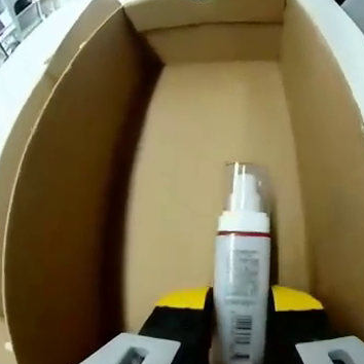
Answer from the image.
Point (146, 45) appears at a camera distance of 0.191 m.
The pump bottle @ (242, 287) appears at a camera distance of 0.087 m.
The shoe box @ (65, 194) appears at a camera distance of 0.119 m.
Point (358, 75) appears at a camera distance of 0.171 m.
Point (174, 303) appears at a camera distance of 0.085 m.
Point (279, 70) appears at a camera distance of 0.182 m.
